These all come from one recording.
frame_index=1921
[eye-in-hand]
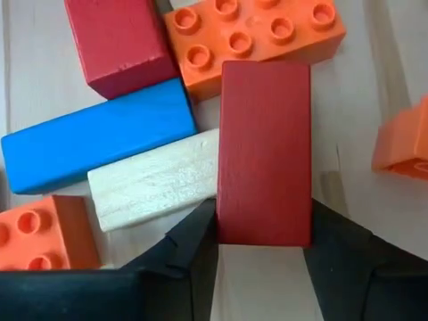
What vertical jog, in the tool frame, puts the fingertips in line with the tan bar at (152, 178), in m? up 0.015 meters
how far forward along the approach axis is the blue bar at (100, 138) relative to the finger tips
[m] 0.006 meters
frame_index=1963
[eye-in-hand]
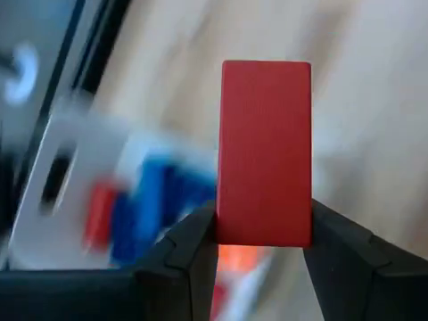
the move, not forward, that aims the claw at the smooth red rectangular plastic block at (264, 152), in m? right 0.000 meters / up 0.028 meters
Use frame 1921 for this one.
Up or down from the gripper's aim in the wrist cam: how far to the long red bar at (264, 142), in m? up 0.031 meters
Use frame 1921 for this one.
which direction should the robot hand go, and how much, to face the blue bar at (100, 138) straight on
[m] left 0.058 meters / up 0.028 meters
